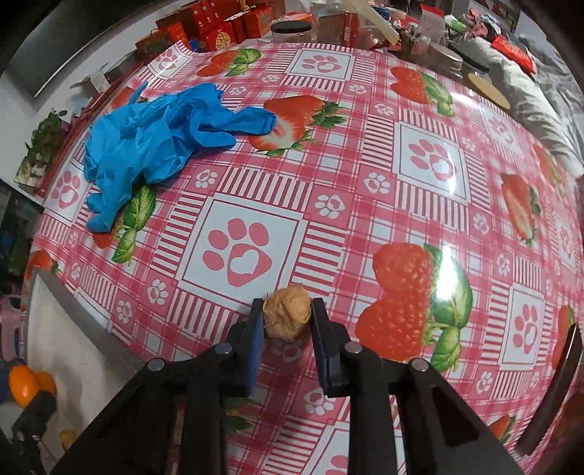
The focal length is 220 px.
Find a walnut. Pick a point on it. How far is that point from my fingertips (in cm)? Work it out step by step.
Where the fingertips would meet: at (288, 311), depth ≈ 12.9 cm
Walnut: at (287, 309), depth ≈ 10.5 cm
Ahead = object depth − fingertip depth = 10.5 − 12.9 = -2.4 cm
Right of the fingertips ≈ -0.1 cm
Down from the fingertips ≈ -0.8 cm
Straight-line distance = √(ahead² + right² + down²) = √((-2.4)² + (-0.1)² + (-0.8)²) = 2.5 cm
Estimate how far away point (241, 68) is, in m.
0.213
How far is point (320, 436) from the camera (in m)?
0.103
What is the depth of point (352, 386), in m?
0.063
